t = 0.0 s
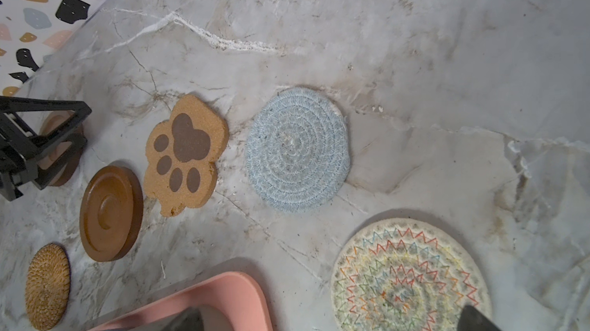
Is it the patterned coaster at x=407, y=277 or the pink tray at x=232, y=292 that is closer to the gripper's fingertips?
patterned coaster
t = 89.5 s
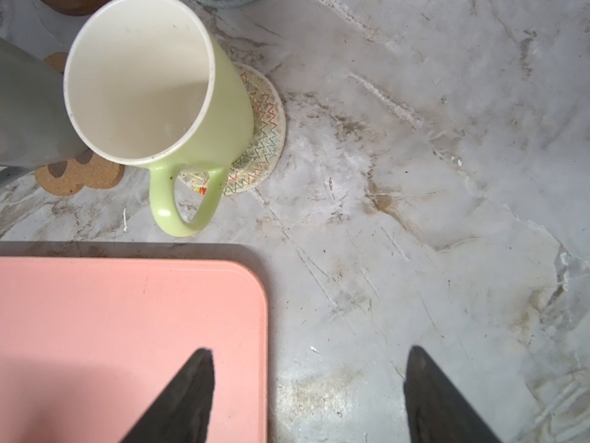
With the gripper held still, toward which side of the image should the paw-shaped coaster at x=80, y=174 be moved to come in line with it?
right
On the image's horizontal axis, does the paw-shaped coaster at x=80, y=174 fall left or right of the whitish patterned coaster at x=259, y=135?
left
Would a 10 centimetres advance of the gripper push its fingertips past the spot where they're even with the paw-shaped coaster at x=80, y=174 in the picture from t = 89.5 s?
no
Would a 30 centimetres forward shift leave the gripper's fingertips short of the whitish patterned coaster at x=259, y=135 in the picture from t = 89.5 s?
no
